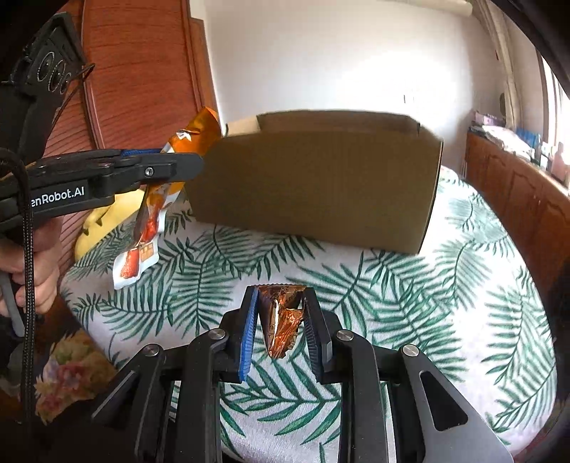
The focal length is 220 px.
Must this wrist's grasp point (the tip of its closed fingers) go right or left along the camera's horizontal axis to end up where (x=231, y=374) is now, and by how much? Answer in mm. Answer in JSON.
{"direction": "left", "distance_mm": 18}

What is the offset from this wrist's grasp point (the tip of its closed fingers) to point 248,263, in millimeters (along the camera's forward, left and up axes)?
(98, 33, 9)

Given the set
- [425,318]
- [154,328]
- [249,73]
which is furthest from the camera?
[249,73]

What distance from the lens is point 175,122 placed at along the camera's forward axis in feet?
3.141

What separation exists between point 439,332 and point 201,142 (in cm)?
22.6

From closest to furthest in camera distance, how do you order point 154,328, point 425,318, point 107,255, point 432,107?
1. point 425,318
2. point 154,328
3. point 107,255
4. point 432,107

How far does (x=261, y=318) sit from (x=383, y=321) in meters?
0.107

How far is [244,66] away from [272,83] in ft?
1.174

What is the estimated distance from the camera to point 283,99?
5.843 ft

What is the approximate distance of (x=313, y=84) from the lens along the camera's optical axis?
63.44 inches

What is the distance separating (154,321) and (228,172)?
17.4cm

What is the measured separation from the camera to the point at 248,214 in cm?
26.1

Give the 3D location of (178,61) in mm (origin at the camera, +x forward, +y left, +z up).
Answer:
(831, 559, 976)

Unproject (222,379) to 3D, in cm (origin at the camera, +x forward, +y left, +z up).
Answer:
(6.4, 2.0, -5.1)

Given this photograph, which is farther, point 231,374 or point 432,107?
point 432,107

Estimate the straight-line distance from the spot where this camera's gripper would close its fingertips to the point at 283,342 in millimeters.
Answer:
46

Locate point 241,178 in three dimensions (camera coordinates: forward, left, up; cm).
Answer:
(23.0, 4.1, 6.3)

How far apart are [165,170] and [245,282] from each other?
0.130 metres

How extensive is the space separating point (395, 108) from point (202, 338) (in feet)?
6.957

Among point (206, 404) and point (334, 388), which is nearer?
point (206, 404)

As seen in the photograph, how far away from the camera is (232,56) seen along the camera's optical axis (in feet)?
5.217

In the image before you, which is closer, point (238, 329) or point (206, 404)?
point (206, 404)

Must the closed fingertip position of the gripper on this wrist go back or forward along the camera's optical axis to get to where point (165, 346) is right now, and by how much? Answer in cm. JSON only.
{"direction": "forward", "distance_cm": 2.2}

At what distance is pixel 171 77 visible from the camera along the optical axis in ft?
2.737

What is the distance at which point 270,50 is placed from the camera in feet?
4.882

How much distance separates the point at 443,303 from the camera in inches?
5.78

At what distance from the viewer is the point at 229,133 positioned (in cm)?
33.9
